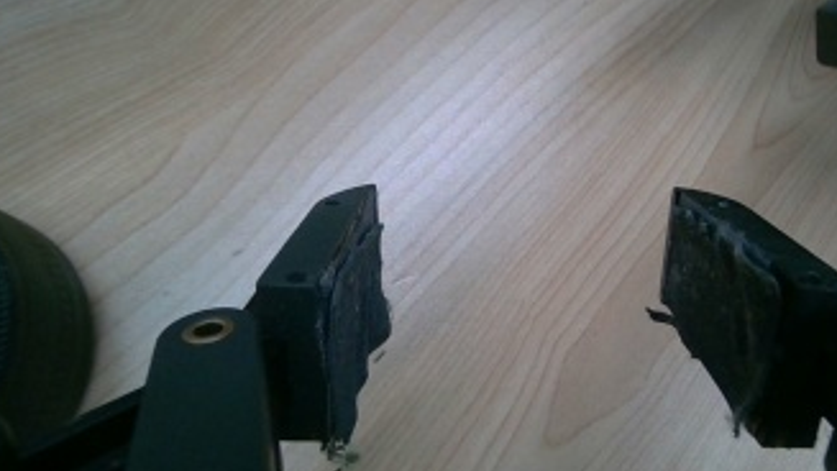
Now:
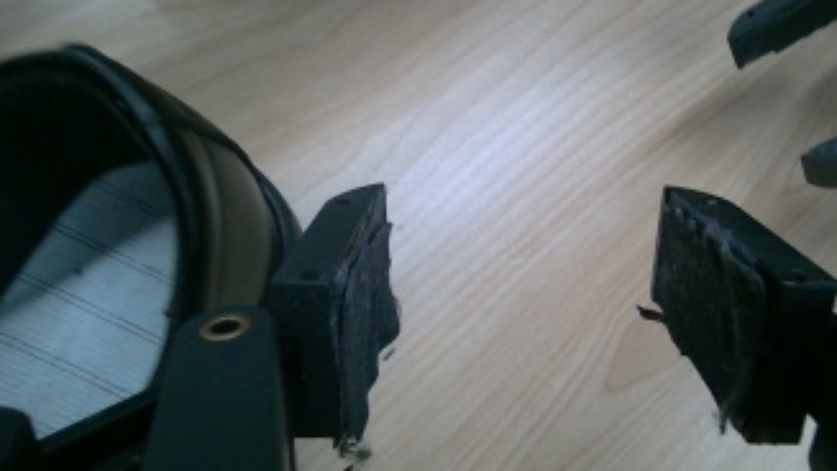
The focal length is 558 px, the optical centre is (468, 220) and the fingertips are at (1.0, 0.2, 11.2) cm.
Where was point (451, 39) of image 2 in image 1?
out of view
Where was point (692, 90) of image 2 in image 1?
[626, 33]
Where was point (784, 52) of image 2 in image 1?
out of view
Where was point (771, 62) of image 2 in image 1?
out of view
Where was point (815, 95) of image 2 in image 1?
[777, 27]
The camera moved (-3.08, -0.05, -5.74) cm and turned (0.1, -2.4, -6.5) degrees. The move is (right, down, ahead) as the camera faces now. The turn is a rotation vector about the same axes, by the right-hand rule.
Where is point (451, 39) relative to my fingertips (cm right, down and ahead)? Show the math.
In image 1: out of view, so can't triangulate
Estimated depth: about 24.2 cm
Right of the camera = (x - centre x) * depth / focal length = (451 - 468) * 24.2 / 558 = -0.7 cm
Down from the camera = (y - centre y) * depth / focal length = (39 - 220) * 24.2 / 558 = -7.8 cm
From the fingertips = (right, down, depth) - fingertips = (-0.7, -7.8, 24.2) - (1.0, 0.2, 11.2) = (-1.7, -8.0, 13.0) cm
Between the fingers? no
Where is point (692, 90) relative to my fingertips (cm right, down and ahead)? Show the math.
In image 1: (626, 33)
Lens distortion: small
With the camera's turn undone = (626, 33) rotated by (-0.1, 2.4, 6.5) degrees = (672, 52)
Disparity in y = 52 - 90 = -38 px
Pixels from centre = 52 - 220 = -168 px
Depth = (focal length * move down - pixels from centre * move ahead) / disparity = (558 * (-0.05) - (-168) * (-5.74)) / (-38) = (-27.9 - 964.32) / (-38) = -992.22 / (-38) = 26.1 cm
Right of the camera = (x - centre x) * depth / focal length = (692 - 468) * 26.1 / 558 = 10.5 cm
Down from the camera = (y - centre y) * depth / focal length = (90 - 220) * 26.1 / 558 = -6.1 cm
From the fingertips = (right, down, depth) - fingertips = (10.5, -6.1, 26.1) - (1.0, 0.2, 11.2) = (9.5, -6.3, 14.9) cm
Between the fingers? no
